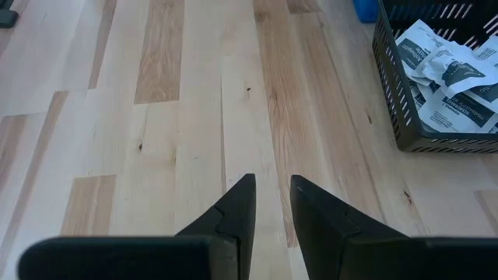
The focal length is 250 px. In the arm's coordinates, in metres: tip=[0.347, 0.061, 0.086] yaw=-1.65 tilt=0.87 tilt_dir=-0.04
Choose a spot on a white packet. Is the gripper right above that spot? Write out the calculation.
White packet: at (452, 115)
Where the gripper would land: (270, 227)
Offset right in the picture ~ 0.158 m
Offset up in the picture ~ 0.088 m
Picture right, in the arm's axes = (cos(yaw), sin(yaw)) = (cos(-1.65), sin(-1.65)) = (-0.079, -0.997)
Picture up, in the arm's axes = (-sin(yaw), cos(yaw)) = (0.997, -0.079)
Move = offset right * picture right + offset up * picture up = 0.158 * (-0.079, -0.997) + 0.088 * (0.997, -0.079) = (0.075, -0.164) m
Goal = tip + move = (0.347, 0.061) + (0.075, -0.164) = (0.422, -0.103) m
Length of the move = sqrt(0.075**2 + (-0.164)**2) = 0.180 m
Lined up (within 0.02 m)? 0.180 >= 0.02, so no
